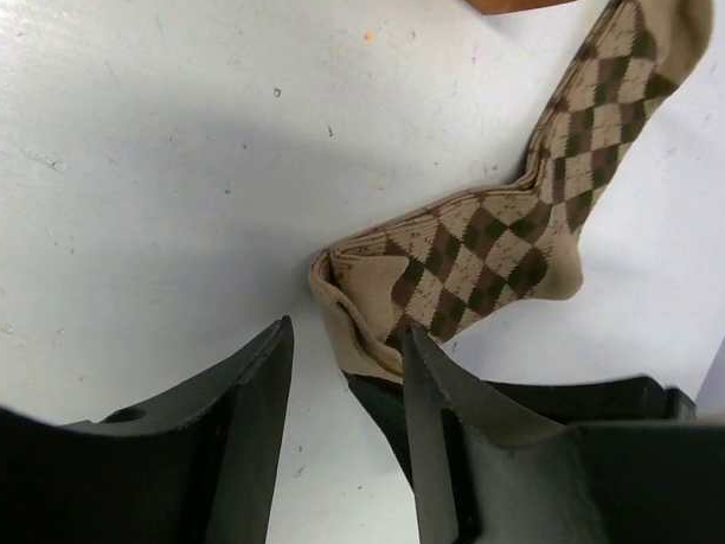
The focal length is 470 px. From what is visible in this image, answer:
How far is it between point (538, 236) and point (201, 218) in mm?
176

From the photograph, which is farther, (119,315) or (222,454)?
(119,315)

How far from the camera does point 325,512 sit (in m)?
0.257

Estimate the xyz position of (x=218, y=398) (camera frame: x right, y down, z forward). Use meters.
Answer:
(-0.026, 0.023, 0.083)

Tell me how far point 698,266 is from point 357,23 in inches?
16.24

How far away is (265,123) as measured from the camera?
0.170 metres

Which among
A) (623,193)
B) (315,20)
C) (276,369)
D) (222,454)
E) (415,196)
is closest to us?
(222,454)

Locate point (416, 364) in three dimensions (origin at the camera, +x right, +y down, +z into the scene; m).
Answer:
(0.013, 0.022, 0.112)

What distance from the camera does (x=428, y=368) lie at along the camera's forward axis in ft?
0.333

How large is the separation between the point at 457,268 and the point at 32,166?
182 millimetres

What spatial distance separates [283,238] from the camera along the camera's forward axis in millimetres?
189

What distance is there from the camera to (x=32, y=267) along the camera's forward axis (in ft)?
0.476

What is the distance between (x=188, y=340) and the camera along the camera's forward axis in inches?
7.14

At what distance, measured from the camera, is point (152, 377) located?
17.8cm

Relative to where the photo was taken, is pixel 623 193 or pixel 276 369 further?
pixel 623 193

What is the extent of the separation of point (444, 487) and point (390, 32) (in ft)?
0.564

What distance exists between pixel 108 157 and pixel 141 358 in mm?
74

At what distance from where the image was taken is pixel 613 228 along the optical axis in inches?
12.73

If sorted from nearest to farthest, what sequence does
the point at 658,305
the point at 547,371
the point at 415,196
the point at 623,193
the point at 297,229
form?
the point at 297,229, the point at 415,196, the point at 623,193, the point at 547,371, the point at 658,305

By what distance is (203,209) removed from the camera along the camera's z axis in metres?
0.168

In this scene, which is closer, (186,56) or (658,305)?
(186,56)

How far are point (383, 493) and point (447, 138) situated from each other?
209 millimetres

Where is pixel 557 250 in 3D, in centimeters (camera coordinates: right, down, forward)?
(11.0, -1.2, 26.0)
